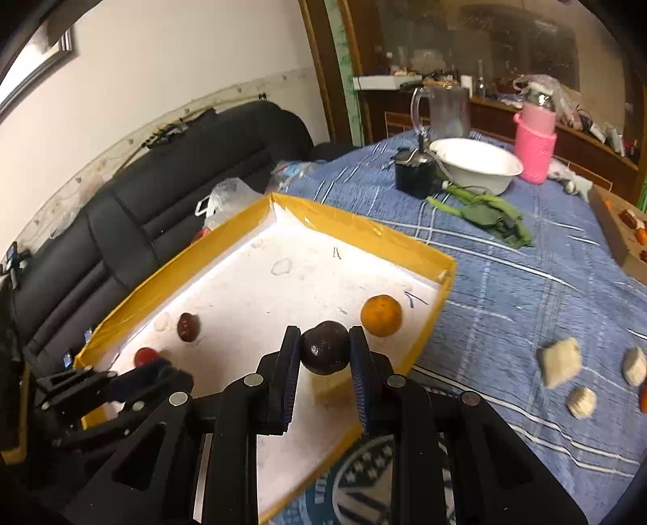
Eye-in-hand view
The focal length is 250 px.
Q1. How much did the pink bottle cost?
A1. Can't tell from the photo.

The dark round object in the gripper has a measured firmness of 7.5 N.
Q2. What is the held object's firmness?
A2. Its measured firmness is 7.5 N.

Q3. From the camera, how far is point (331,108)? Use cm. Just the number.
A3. 112.9

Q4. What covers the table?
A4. A blue denim-like cloth.

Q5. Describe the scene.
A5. A black gripper holds a dark, round object above a white tray with a yellow rim, where a few other small items lie. Around it, a blue cloth holds a white bowl, a pink bottle, leafy greens and some pale chunks. A black padded chair stands to the left, and a cluttered wooden shelf is in the background.

